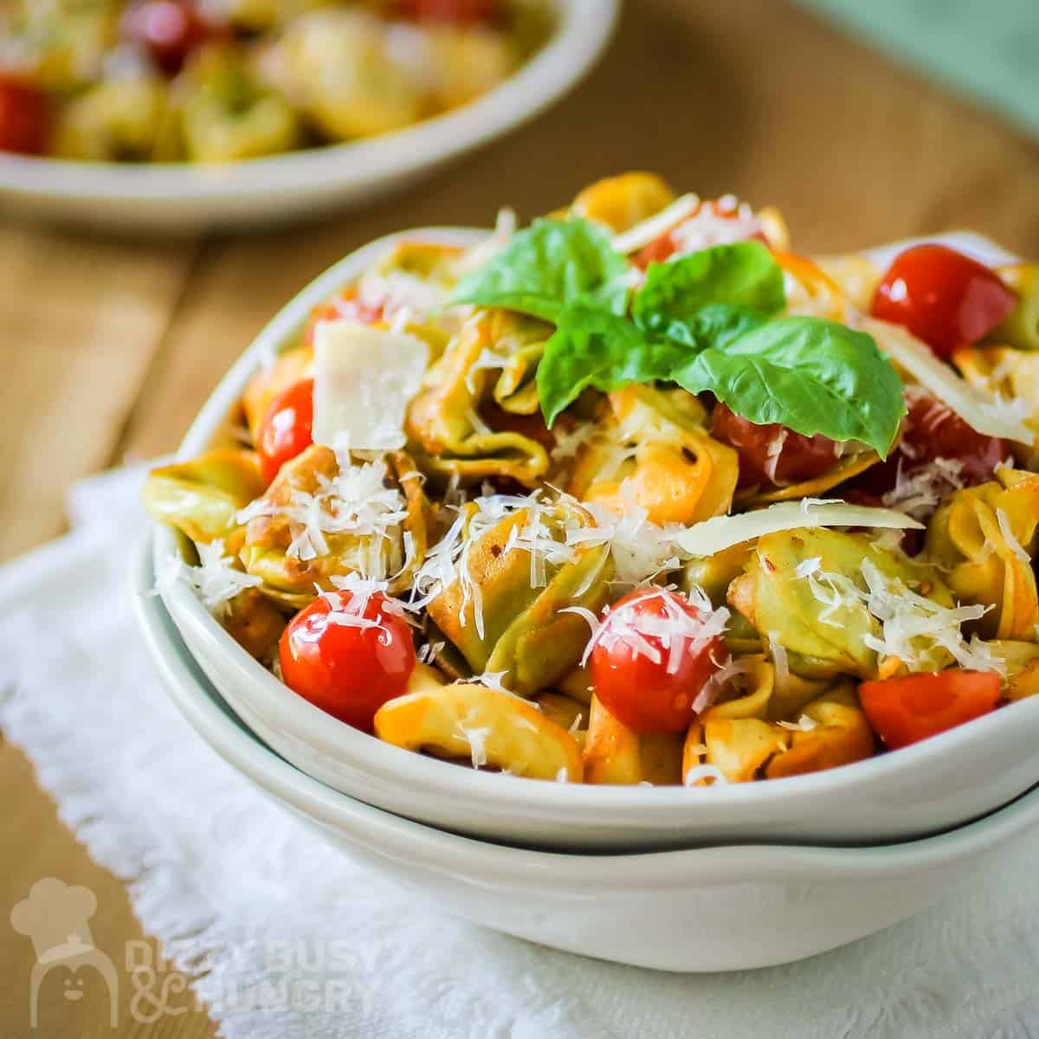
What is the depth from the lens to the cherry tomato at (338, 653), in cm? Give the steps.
Opposite edges: (300, 610), (398, 697)
Real size parallel to the image plane ~ 2.3 cm
Apparent size = sqrt((398 - 300)**2 + (697 - 610)**2) = 131 px
Focal length ~ 2030 px
Depth = focal length * real size / apparent size = 2030 * 2.3 / 131 = 35.6 cm
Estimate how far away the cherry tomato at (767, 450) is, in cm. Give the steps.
Opposite edges: (711, 420), (839, 461)
Real size parallel to the image plane ~ 2.5 cm
Apparent size = sqrt((839 - 711)**2 + (461 - 420)**2) = 134 px
Depth = focal length * real size / apparent size = 2030 * 2.5 / 134 = 37.9 cm
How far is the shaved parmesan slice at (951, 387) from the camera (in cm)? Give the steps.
Opposite edges: (860, 330), (1036, 436)
Real size parallel to the image plane ~ 4.0 cm
Apparent size = sqrt((1036 - 860)**2 + (436 - 330)**2) = 205 px
Depth = focal length * real size / apparent size = 2030 * 4.0 / 205 = 39.6 cm
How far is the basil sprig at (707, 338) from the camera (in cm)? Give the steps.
Opposite edges: (457, 301), (873, 341)
Real size parallel to the image plane ~ 8.0 cm
Apparent size = sqrt((873 - 457)**2 + (341 - 301)**2) = 418 px
Depth = focal length * real size / apparent size = 2030 * 8.0 / 418 = 38.9 cm
